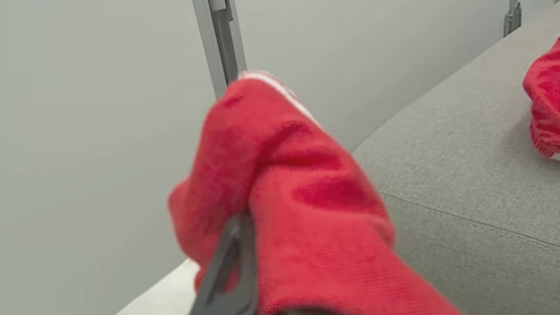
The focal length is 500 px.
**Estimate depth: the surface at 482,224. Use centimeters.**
~44.5 cm

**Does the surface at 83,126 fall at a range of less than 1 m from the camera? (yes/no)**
yes

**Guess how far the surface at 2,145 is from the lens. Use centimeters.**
~52.2 cm

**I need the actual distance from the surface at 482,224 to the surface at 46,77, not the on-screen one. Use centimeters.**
~47.0 cm

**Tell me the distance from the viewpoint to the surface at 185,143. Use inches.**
~27.6 in

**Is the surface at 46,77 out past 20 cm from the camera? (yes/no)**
yes

